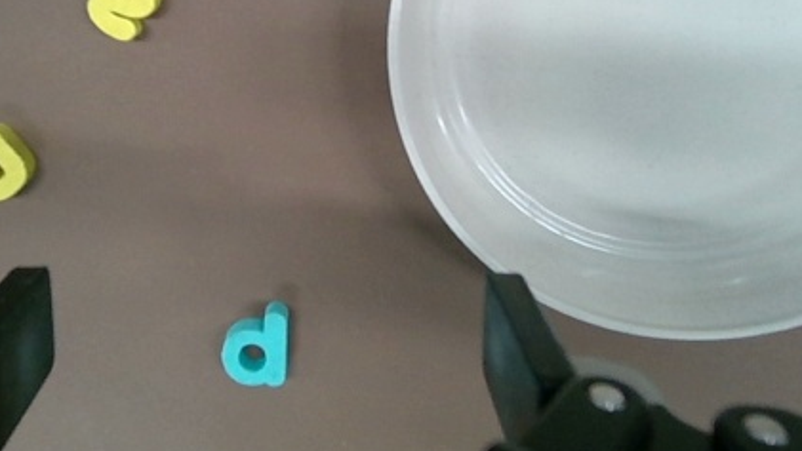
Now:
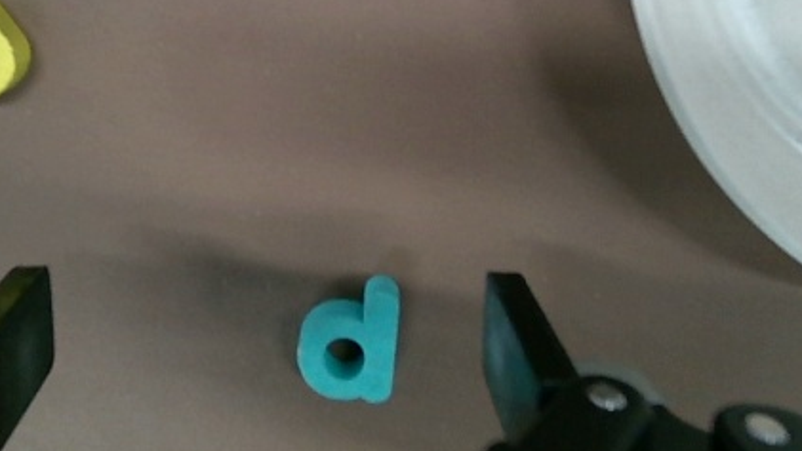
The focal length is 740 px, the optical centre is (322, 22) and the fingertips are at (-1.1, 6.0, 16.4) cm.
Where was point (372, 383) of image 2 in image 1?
[272, 373]
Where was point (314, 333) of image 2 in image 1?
[232, 341]
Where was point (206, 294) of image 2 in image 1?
[160, 317]
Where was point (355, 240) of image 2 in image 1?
[258, 280]
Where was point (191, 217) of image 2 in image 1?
[147, 268]
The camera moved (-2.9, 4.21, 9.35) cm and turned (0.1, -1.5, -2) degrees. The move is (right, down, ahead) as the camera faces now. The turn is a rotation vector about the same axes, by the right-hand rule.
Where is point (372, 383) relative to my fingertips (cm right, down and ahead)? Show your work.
Match in image 1: (272, 373)
Lens distortion: small
Without the rotation = (272, 373) rotated by (-0.1, 1.5, 2) degrees = (279, 372)
Shift in x = 279 − 372 = -93 px
Pixels from centre = 279 − 322 = -43 px
Depth = (focal length × move right − pixels from centre × move ahead) ÷ shift = (740 × (-2.9) − (-43) × 9.35) ÷ (-93) = (-2146 − (-402.05)) ÷ (-93) = -1743.95 ÷ (-93) = 18.8 cm
Right of the camera = (x − centre x) × depth ÷ focal length = (372 − 322) × 18.8 ÷ 740 = 1.3 cm
Down from the camera = (y − centre y) × depth ÷ focal length = (383 − 22) × 18.8 ÷ 740 = 9.2 cm
From the fingertips = (right, down, depth) − fingertips = (1.3, 9.2, 18.8) − (-1.1, 6.0, 16.4) = (2.4, 3.2, 2.4) cm
Between the fingers? no
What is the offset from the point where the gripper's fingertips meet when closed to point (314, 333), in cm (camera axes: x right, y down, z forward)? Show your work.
Match in image 1: (232, 341)
Lens distortion: small
Without the rotation = (232, 341) rotated by (-0.1, 1.5, 2) degrees = (240, 339)
Shift in x = 240 − 314 = -74 px
Pixels from centre = 240 − 322 = -82 px
Depth = (focal length × move right − pixels from centre × move ahead) ÷ shift = (740 × (-2.9) − (-82) × 9.35) ÷ (-74) = (-2146 − (-766.7)) ÷ (-74) = -1379.3 ÷ (-74) = 18.6 cm
Right of the camera = (x − centre x) × depth ÷ focal length = (314 − 322) × 18.6 ÷ 740 = -0.2 cm
Down from the camera = (y − centre y) × depth ÷ focal length = (333 − 22) × 18.6 ÷ 740 = 7.8 cm
From the fingertips = (right, down, depth) − fingertips = (-0.2, 7.8, 18.6) − (-1.1, 6.0, 16.4) = (0.9, 1.8, 2.2) cm
Between the fingers? no
